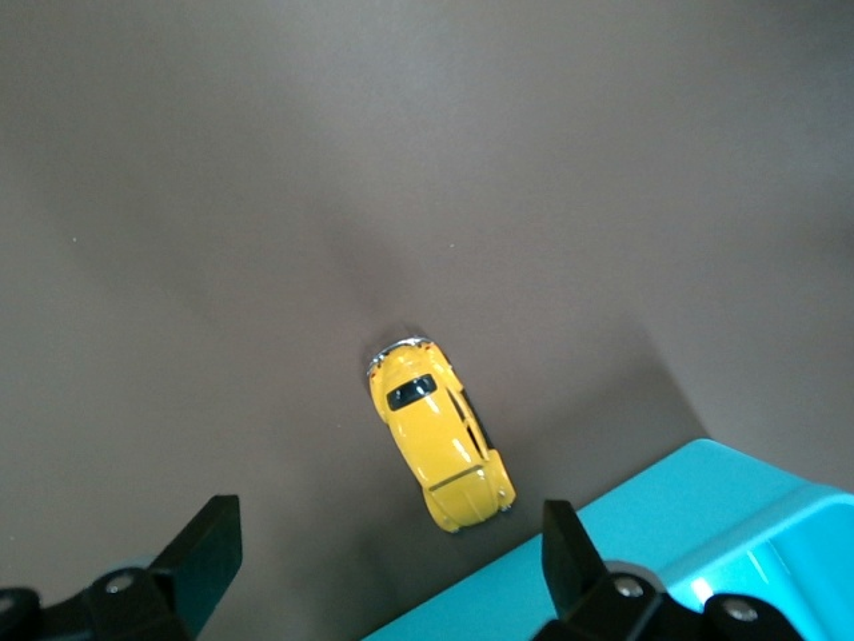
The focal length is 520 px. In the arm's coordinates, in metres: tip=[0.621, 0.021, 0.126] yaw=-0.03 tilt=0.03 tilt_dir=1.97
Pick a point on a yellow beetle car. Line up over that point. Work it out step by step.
Yellow beetle car: at (419, 397)
Spot straight below the gripper: (409, 423)
Offset right in the picture ≈ 0.006 m
Offset up in the picture ≈ 0.013 m
Picture right, in the arm's axes = (cos(yaw), sin(yaw)) = (cos(-0.03), sin(-0.03)) = (1.000, -0.030)
Picture up, in the arm's axes = (-sin(yaw), cos(yaw)) = (0.030, 1.000)
Move = offset right * picture right + offset up * picture up = 0.006 * (1.000, -0.030) + 0.013 * (0.030, 1.000) = (0.006, 0.013) m
Goal = tip + move = (0.621, 0.021) + (0.006, 0.013) = (0.627, 0.034) m
Length of the move = sqrt(0.006^2 + 0.013^2) = 0.014 m
Already lined up (within 0.02 m)? 0.014 < 0.02, so yes
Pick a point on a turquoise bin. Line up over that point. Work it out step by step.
Turquoise bin: at (713, 520)
Spot straight below the gripper: (409, 423)
Offset right in the picture ≈ 0.131 m
Offset up in the picture ≈ -0.030 m
Picture right, in the arm's axes = (cos(yaw), sin(yaw)) = (cos(-0.03), sin(-0.03)) = (1.000, -0.030)
Picture up, in the arm's axes = (-sin(yaw), cos(yaw)) = (0.030, 1.000)
Move = offset right * picture right + offset up * picture up = 0.131 * (1.000, -0.030) + (-0.030) * (0.030, 1.000) = (0.130, -0.034) m
Goal = tip + move = (0.621, 0.021) + (0.130, -0.034) = (0.751, -0.013) m
Length of the move = sqrt(0.130^2 + (-0.034)^2) = 0.134 m
Already lined up (within 0.02 m)? 0.134 >= 0.02, so no
